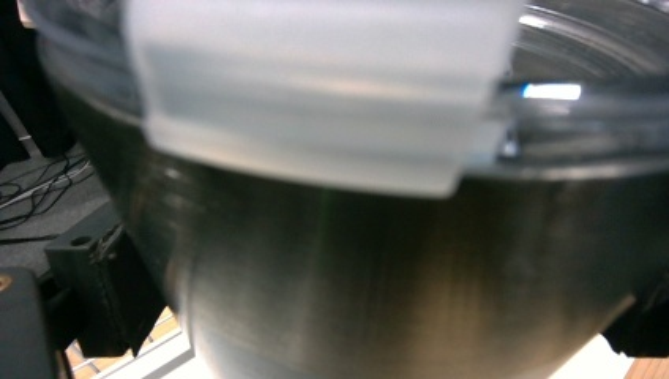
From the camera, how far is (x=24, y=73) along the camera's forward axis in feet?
4.642

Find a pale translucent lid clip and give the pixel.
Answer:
[316,101]

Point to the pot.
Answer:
(379, 277)

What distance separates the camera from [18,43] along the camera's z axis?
1358 mm

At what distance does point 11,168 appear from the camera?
1599 millimetres

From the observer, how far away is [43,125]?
1.551 m

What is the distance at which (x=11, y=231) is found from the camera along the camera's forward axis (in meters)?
1.356

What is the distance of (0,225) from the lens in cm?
137.4

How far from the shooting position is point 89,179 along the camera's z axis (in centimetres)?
159.7

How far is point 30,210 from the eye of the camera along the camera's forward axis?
143.6cm
